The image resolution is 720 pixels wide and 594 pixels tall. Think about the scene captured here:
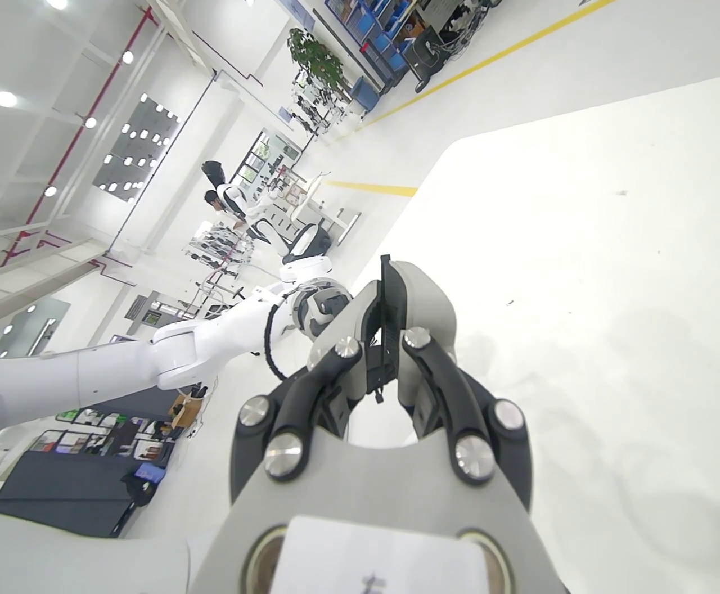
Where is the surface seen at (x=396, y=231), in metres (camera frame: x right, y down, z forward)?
(0.044, -0.140, 0.763)

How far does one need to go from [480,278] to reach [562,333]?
0.524ft

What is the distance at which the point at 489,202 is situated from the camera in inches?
20.95

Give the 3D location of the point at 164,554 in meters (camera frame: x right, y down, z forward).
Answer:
(-0.255, 0.325, 0.291)

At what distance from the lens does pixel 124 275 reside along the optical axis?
5.285m

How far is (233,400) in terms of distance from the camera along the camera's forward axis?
3.048m

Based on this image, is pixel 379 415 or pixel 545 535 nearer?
pixel 545 535

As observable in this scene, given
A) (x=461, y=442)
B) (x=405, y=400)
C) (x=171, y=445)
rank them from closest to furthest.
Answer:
(x=461, y=442) < (x=405, y=400) < (x=171, y=445)

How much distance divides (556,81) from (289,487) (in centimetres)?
227.6

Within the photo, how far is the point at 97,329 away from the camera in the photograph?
510.9cm

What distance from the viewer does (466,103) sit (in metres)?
2.321

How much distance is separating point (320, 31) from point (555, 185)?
17.920 ft

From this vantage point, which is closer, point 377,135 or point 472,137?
point 472,137

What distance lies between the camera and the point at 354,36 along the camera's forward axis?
13.111ft

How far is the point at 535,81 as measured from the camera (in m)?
1.723

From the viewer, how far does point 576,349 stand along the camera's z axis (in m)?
0.299

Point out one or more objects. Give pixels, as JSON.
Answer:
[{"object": "black zip tie", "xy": [385, 316]}]

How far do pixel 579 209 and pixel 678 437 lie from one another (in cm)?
29.6
